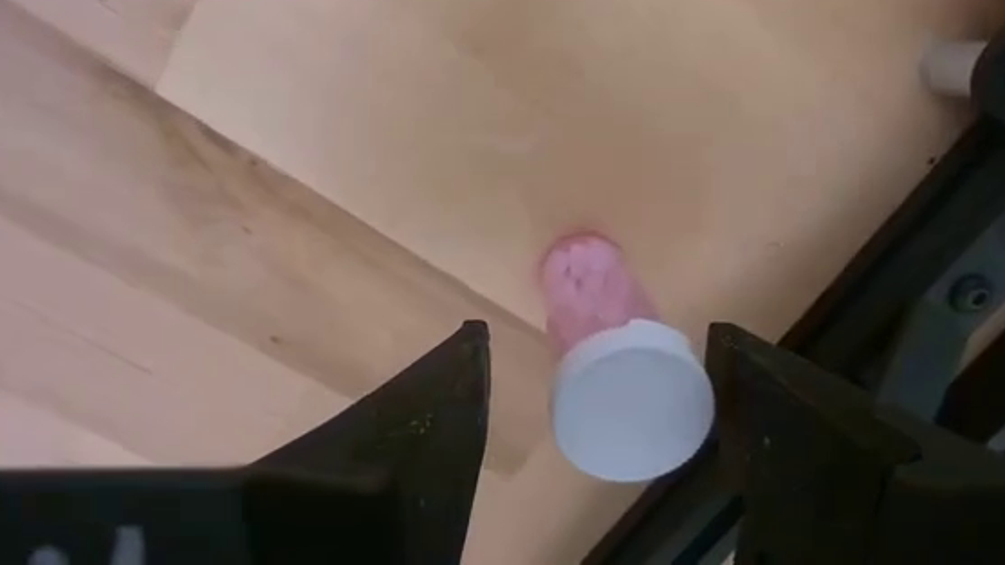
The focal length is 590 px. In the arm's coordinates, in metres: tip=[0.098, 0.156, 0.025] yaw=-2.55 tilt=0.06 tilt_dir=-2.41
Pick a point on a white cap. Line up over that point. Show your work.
White cap: pixel (628, 401)
Where the gripper would land: (609, 341)
Error right in the picture ≈ 0.001 m
Error up in the picture ≈ 0.001 m
Picture right, in the arm's axes = (cos(yaw), sin(yaw)) = (cos(-2.55), sin(-2.55)) = (-0.830, -0.558)
Picture up, in the arm's axes = (-sin(yaw), cos(yaw)) = (0.558, -0.830)
Move = error right * picture right + error up * picture up = 0.001 * (-0.830, -0.558) + 0.001 * (0.558, -0.830) = (0.000, -0.001) m
Goal = tip + move = (0.098, 0.156) + (0.000, -0.001) = (0.098, 0.155) m
Length of the move = sqrt(0.000^2 + (-0.001)^2) = 0.001 m
Lined up already (within 0.02 m)? 0.001 < 0.02, so yes
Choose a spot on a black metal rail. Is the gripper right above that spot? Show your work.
Black metal rail: pixel (989, 278)
Where the gripper would land: (609, 341)
Error right in the picture ≈ 0.089 m
Error up in the picture ≈ 0.003 m
Picture right, in the arm's axes = (cos(yaw), sin(yaw)) = (cos(-2.55), sin(-2.55)) = (-0.830, -0.558)
Picture up, in the arm's axes = (-sin(yaw), cos(yaw)) = (0.558, -0.830)
Move = error right * picture right + error up * picture up = 0.089 * (-0.830, -0.558) + 0.003 * (0.558, -0.830) = (-0.072, -0.052) m
Goal = tip + move = (0.098, 0.156) + (-0.072, -0.052) = (0.026, 0.104) m
Length of the move = sqrt((-0.072)^2 + (-0.052)^2) = 0.089 m
Lined up (within 0.02 m)? 0.089 >= 0.02, so no
